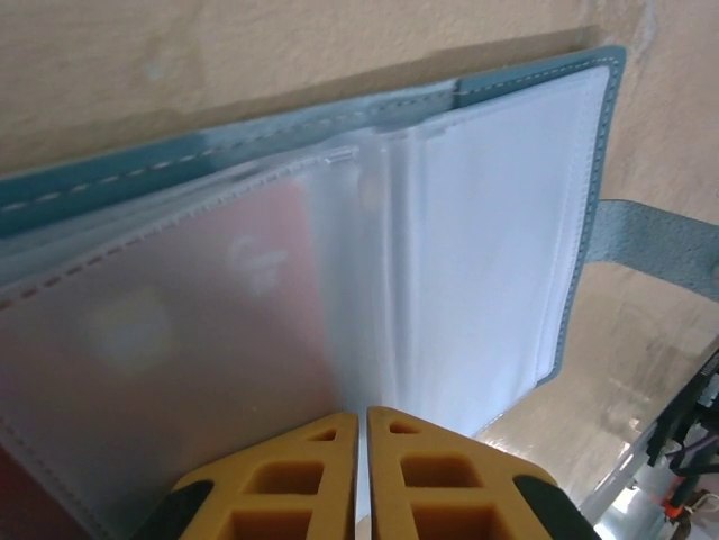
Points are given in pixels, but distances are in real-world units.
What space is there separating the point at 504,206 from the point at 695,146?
0.437ft

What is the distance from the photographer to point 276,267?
6.7 cm

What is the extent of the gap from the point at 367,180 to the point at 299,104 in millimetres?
16

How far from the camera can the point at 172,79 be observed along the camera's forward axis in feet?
0.170

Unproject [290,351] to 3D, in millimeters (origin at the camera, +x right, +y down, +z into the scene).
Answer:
(-11, 15, 75)

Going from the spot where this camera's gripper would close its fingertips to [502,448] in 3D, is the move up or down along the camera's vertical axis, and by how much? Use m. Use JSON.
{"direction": "down", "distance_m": 0.036}

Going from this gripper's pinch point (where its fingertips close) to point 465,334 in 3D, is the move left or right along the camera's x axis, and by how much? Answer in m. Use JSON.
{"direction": "right", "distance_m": 0.027}

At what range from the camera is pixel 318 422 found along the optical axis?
83 mm

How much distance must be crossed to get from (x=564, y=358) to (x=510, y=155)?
11.2 cm

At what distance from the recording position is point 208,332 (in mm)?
64

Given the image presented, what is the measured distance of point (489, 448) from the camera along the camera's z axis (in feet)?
0.237

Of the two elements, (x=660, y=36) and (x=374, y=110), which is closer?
(x=374, y=110)

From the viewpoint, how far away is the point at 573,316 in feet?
0.528

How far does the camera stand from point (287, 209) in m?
0.065

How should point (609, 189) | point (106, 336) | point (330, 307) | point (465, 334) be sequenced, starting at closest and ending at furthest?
point (106, 336) < point (330, 307) < point (465, 334) < point (609, 189)

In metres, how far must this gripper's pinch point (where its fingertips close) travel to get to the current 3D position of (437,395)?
0.028

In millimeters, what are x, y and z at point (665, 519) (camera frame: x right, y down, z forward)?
(513, 416, 717)

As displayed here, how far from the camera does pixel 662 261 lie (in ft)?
0.420

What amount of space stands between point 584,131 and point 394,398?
0.079 metres

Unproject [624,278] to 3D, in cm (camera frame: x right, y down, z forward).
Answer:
(11.2, 0.5, 18.1)

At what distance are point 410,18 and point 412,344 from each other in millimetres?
63

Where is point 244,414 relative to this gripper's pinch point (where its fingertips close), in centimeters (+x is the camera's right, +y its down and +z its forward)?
(-2.0, -0.9, -1.9)

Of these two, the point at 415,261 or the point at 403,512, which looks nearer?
the point at 403,512

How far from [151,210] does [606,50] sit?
0.107 meters

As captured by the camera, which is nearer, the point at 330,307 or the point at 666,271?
the point at 330,307

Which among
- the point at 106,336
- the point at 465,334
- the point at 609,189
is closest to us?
the point at 106,336

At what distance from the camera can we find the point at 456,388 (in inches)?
4.65
